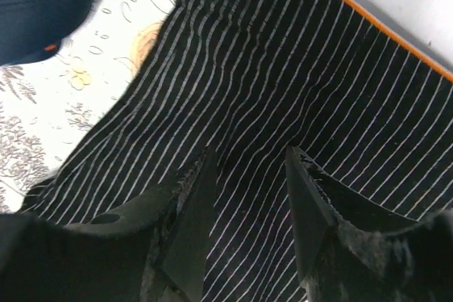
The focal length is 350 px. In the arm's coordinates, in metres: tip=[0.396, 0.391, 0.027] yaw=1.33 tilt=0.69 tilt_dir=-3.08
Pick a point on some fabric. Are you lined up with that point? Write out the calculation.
Fabric: pixel (273, 73)
Where the gripper would land, going straight down: (258, 144)
Error right in the picture: about 0.007 m
Error up in the picture: about 0.033 m
Picture right, in the arm's axes = (cos(yaw), sin(yaw)) = (cos(1.33), sin(1.33)) = (0.238, 0.971)
Picture up, in the arm's axes = (-sin(yaw), cos(yaw)) = (-0.971, 0.238)
Move = error right * picture right + error up * picture up = 0.007 * (0.238, 0.971) + 0.033 * (-0.971, 0.238) = (-0.030, 0.015) m
New position = tip + move = (0.396, 0.391) + (-0.030, 0.015) = (0.366, 0.406) m
Distance to move = sqrt((-0.030)^2 + 0.015^2) = 0.034 m
Lined up (within 0.02 m)? 0.034 >= 0.02, so no
